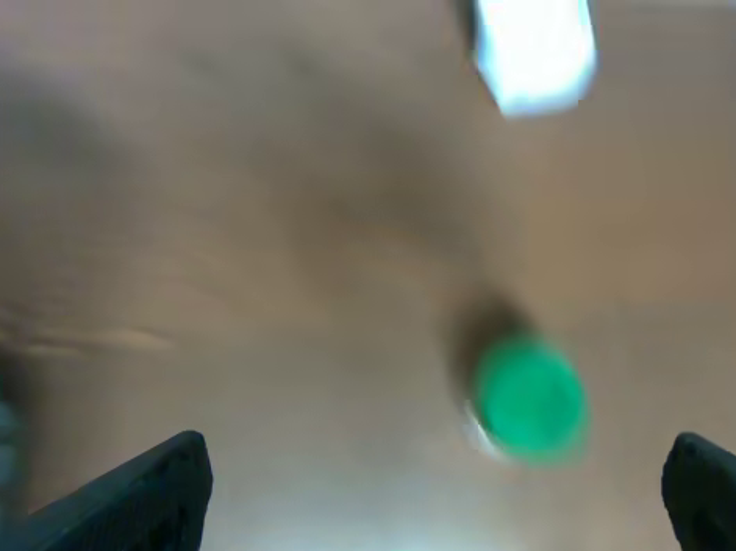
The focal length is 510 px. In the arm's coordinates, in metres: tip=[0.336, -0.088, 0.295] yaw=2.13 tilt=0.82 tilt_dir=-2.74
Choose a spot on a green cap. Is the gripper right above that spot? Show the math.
Green cap: pixel (530, 405)
Spot straight below the gripper: (358, 465)
Gap right in the picture ≈ 0.103 m
Gap up in the picture ≈ 0.037 m
Picture right, in the arm's axes = (cos(yaw), sin(yaw)) = (cos(2.13), sin(2.13)) = (-0.531, 0.848)
Picture up, in the arm's axes = (-sin(yaw), cos(yaw)) = (-0.848, -0.531)
Move = gap right × picture right + gap up × picture up = 0.103 × (-0.531, 0.848) + 0.037 × (-0.848, -0.531) = (-0.086, 0.068) m
Target = tip + move = (0.336, -0.088) + (-0.086, 0.068) = (0.250, -0.020) m
Length of the move = √((-0.086)² + 0.068²) = 0.110 m
Lined up (within 0.02 m)? 0.110 ≥ 0.02, so no
